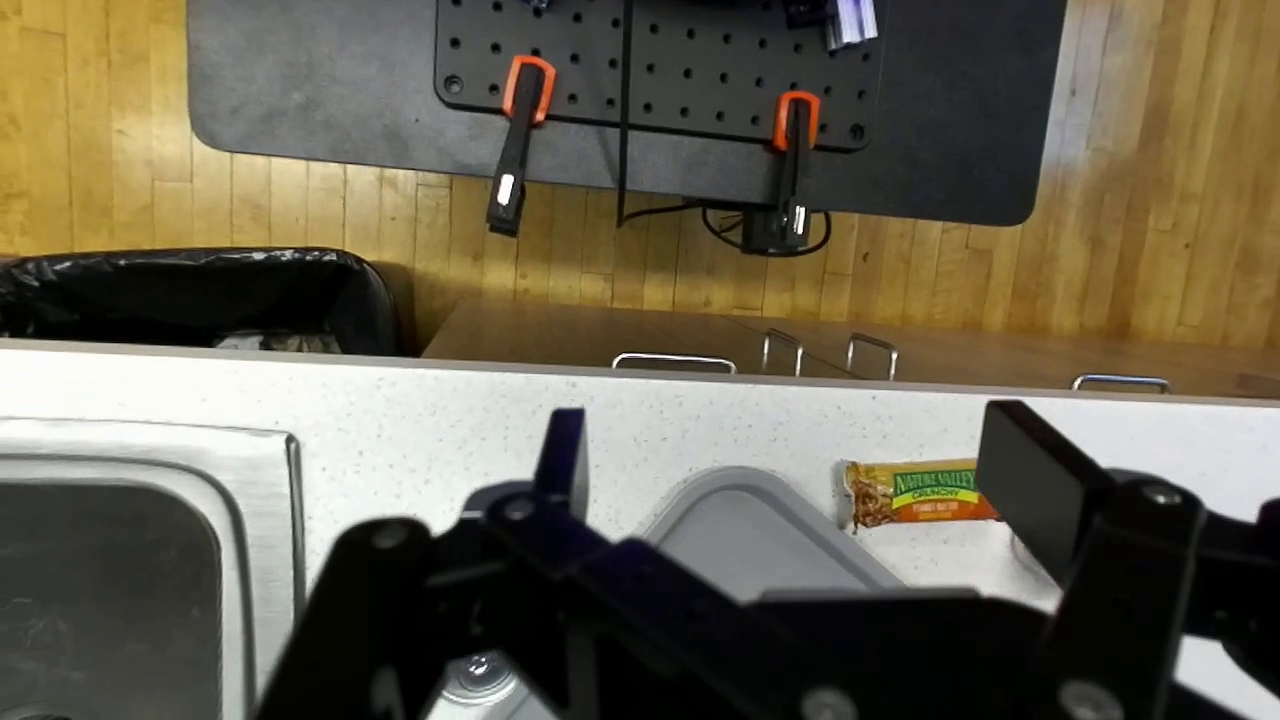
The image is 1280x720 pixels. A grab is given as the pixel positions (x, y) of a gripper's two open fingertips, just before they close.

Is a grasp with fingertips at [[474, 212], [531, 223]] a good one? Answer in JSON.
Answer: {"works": false, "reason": "off_balance"}

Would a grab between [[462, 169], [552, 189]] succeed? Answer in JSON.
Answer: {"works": true}

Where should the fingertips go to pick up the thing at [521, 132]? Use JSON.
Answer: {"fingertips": [[486, 135], [543, 148]]}

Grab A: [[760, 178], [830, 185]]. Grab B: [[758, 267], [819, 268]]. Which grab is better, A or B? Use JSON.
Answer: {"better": "A", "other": "misses"}

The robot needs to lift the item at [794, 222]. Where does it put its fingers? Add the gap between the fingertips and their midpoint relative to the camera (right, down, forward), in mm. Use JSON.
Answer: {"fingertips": [[775, 166], [815, 173]], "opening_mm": 30, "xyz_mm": [106, -133, 511]}

